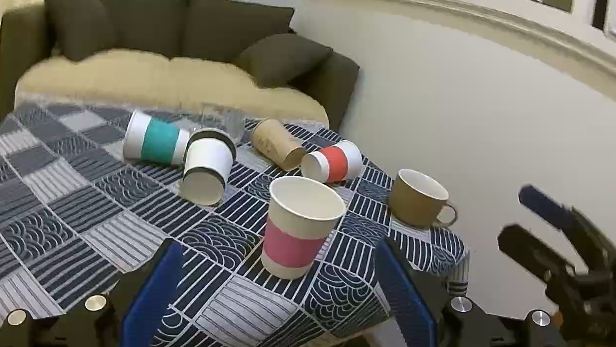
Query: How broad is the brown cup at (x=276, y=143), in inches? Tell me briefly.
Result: The brown cup at (x=276, y=143) has a width of 2.4 inches.
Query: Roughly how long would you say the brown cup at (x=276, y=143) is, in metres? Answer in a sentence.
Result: The longest measurement of the brown cup at (x=276, y=143) is around 0.105 metres.
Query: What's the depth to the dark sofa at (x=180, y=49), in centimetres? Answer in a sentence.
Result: Looking through the camera, the dark sofa at (x=180, y=49) is about 133.3 centimetres away.
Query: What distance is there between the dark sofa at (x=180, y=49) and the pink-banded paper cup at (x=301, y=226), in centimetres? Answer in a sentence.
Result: Between the dark sofa at (x=180, y=49) and the pink-banded paper cup at (x=301, y=226), the distance is 132.1 centimetres.
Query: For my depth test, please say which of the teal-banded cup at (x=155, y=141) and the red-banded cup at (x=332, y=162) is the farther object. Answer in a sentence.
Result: Seen from the camera, of the teal-banded cup at (x=155, y=141) and the red-banded cup at (x=332, y=162) the further one is the red-banded cup.
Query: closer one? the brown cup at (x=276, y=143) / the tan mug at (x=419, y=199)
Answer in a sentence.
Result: When the brown cup at (x=276, y=143) and the tan mug at (x=419, y=199) are compared by distance to the camera, the closer is the tan mug.
